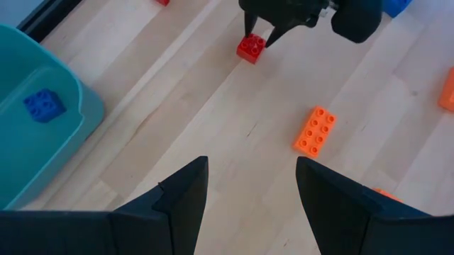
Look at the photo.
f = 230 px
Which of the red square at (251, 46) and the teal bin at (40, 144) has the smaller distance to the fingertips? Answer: the red square
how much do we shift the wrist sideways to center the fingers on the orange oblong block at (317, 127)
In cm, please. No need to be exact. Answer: right by 11 cm
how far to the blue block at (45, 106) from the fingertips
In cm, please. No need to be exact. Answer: roughly 31 cm
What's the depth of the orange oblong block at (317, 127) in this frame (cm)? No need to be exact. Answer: roughly 31 cm
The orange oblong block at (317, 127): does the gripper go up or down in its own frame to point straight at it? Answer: down
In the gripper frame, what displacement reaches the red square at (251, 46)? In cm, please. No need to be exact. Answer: right by 2 cm, then up by 6 cm, then forward by 24 cm
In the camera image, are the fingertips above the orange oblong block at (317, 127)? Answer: no
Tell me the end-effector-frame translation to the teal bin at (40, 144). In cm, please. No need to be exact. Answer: left by 26 cm, then down by 7 cm, then forward by 18 cm
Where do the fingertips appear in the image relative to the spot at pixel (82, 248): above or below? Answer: above
